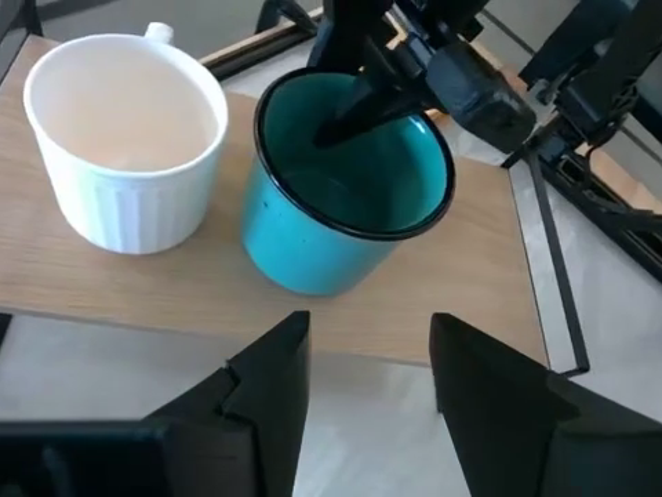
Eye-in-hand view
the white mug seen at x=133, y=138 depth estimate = 25 centimeters
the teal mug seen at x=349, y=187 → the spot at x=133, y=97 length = 14 centimeters
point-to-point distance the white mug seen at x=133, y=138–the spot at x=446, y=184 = 18 centimeters
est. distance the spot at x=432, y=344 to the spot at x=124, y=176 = 15 centimeters
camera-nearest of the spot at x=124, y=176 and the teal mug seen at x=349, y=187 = the spot at x=124, y=176
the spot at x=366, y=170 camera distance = 29 centimeters
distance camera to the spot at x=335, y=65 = 26 centimeters
